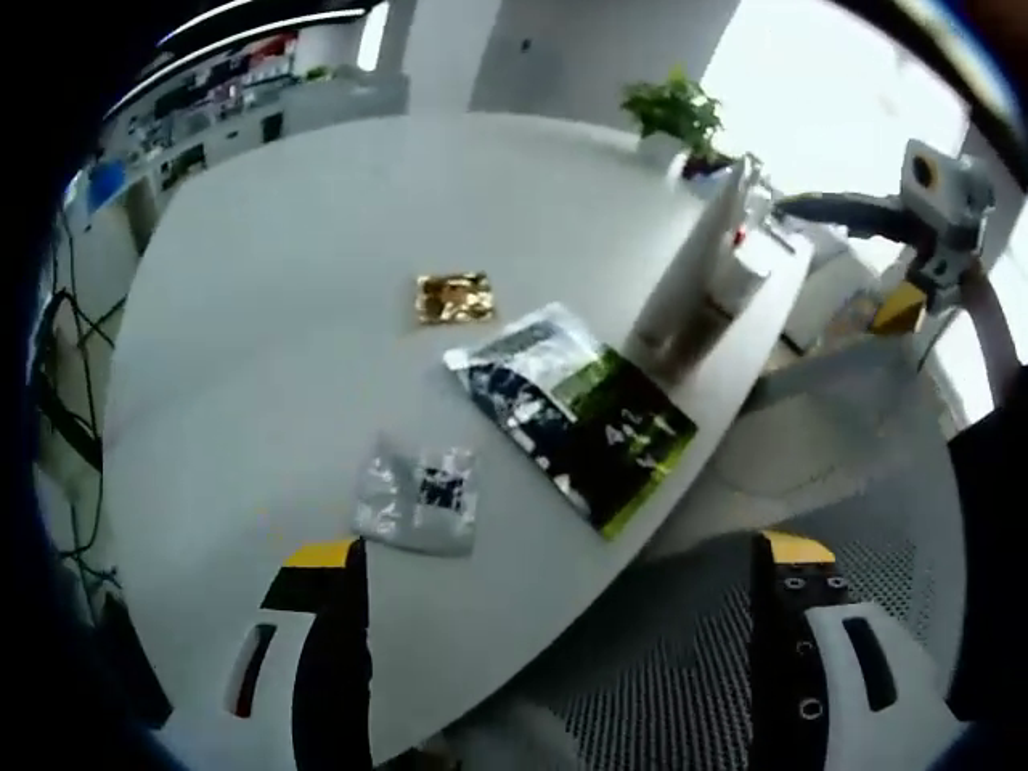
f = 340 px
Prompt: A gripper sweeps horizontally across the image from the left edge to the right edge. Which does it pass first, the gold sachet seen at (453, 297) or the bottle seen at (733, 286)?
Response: the gold sachet

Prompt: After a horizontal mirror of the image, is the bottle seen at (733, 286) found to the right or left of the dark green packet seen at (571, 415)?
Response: left

